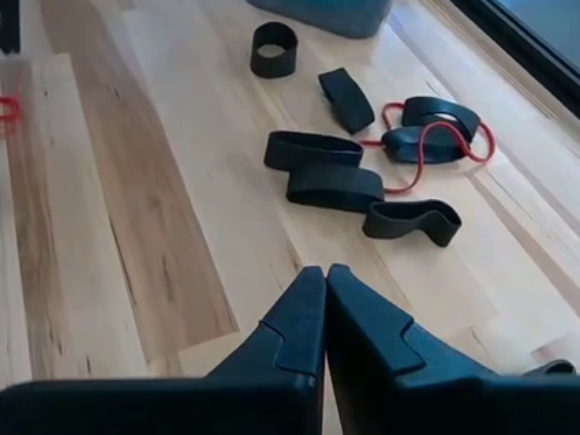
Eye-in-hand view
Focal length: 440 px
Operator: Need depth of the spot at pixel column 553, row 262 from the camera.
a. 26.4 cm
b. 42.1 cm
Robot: a
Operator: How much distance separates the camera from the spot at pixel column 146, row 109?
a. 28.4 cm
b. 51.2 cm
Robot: a
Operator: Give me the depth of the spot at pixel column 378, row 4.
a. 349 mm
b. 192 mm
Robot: a
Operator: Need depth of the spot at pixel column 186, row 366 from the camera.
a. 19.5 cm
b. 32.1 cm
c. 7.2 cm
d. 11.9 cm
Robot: a
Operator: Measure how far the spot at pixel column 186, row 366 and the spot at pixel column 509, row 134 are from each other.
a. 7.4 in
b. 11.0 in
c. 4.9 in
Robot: b
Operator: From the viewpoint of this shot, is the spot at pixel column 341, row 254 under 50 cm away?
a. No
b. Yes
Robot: b
